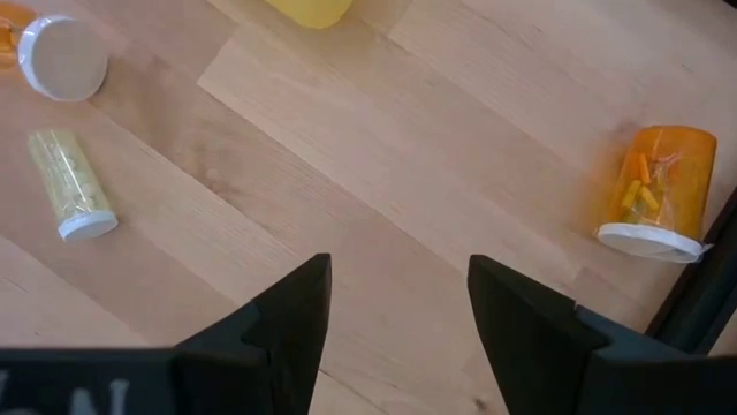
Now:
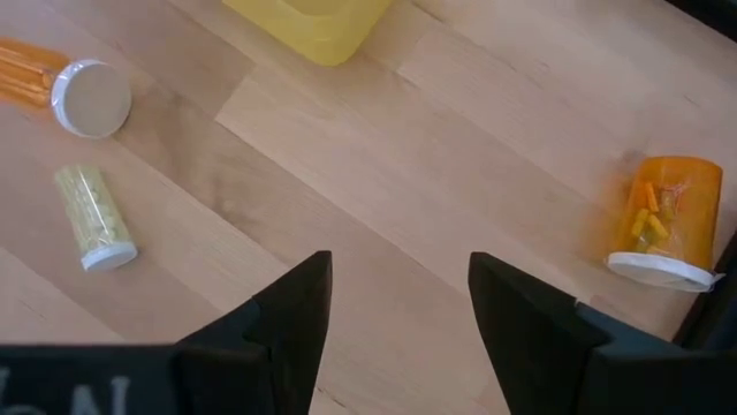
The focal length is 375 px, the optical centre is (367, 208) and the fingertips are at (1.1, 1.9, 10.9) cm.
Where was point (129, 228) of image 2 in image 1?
[108, 196]
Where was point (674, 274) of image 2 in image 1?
[664, 245]
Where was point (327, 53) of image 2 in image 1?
[314, 14]
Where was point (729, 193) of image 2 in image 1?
[723, 163]
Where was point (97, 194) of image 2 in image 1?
[73, 160]
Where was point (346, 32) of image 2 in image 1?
out of view
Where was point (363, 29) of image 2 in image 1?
out of view
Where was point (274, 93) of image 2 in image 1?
[259, 57]
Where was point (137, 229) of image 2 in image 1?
[117, 198]
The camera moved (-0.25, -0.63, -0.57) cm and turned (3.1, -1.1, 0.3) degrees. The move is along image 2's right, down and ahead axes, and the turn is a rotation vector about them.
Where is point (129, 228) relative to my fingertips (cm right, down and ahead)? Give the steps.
In image 1: (108, 196)
Lens distortion: small
Corrected for the turn = (108, 196) rotated by (-3.1, 1.1, -0.3) degrees = (119, 218)
Disparity in x = 119 - 129 = -10 px
Pixels from centre = 119 - 367 = -248 px
Depth = (focal length * move right - pixels from centre * move ahead) / disparity = (375 * (-0.25) - (-248) * (-0.57)) / (-10) = (-93.75 - 141.36) / (-10) = -235.11 / (-10) = 23.5 cm
Right of the camera ≈ -15.1 cm
Down from the camera ≈ 1.3 cm
From the fingertips = (right, down, depth) - fingertips = (-15.1, 1.3, 23.5) - (1.1, 1.9, 10.9) = (-16.2, -0.6, 12.6) cm
Would the fingertips close on that exact spot? no
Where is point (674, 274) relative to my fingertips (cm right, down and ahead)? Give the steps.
In image 1: (664, 245)
Lens distortion: small
Corrected for the turn = (664, 245) rotated by (-3.1, 1.1, -0.3) degrees = (678, 265)
Disparity in y = 265 - 274 = -9 px, too small to triangulate
Depth by eye ≈ 19.8 cm
Right of the camera ≈ 16.5 cm
Down from the camera ≈ 3.5 cm
From the fingertips = (right, down, depth) - fingertips = (16.5, 3.5, 19.8) - (1.1, 1.9, 10.9) = (15.4, 1.6, 8.9) cm
Would the fingertips close on that exact spot? no
